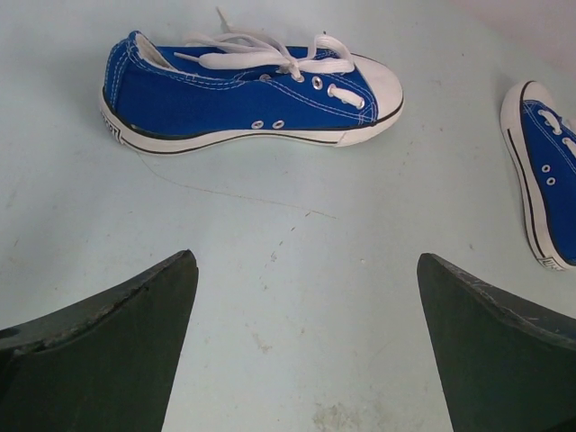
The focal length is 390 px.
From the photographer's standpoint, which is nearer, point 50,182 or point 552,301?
point 50,182

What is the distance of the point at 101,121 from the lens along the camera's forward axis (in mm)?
259

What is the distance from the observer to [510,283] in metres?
0.371

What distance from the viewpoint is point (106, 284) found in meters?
0.225

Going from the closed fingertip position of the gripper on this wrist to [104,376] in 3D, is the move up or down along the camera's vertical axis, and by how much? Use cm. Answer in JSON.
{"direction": "down", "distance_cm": 1.7}

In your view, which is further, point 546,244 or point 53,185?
point 546,244

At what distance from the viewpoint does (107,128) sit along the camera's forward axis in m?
0.259

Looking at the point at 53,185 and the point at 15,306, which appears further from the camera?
the point at 53,185

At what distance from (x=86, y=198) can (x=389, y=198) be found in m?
0.237

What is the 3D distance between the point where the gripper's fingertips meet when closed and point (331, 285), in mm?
143

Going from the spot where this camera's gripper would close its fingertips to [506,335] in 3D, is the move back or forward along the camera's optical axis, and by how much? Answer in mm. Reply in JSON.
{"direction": "back", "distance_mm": 70}

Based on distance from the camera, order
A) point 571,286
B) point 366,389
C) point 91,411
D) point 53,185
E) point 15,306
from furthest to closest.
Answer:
point 571,286
point 366,389
point 53,185
point 15,306
point 91,411

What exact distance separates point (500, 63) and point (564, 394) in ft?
1.962

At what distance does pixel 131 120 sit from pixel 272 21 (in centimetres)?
19.7

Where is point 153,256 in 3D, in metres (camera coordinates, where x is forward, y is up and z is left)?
(0.241, -0.025, 0.082)

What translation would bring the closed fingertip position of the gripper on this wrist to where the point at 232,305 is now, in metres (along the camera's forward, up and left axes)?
(0.101, -0.039, 0.041)

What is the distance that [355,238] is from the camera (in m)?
0.311

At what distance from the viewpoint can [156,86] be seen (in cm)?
21.8

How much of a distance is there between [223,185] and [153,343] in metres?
0.177

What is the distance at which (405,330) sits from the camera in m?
0.298

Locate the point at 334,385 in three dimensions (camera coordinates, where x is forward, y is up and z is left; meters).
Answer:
(0.258, -0.114, -0.031)

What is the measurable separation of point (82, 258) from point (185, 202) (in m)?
0.070

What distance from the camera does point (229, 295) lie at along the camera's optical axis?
0.252 m

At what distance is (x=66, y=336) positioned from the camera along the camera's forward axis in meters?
0.075

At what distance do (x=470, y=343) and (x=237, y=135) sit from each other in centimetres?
22.0

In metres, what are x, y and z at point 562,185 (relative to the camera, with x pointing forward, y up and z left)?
(0.394, 0.032, -0.294)

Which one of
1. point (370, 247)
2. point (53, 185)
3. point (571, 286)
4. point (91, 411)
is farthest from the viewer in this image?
point (571, 286)
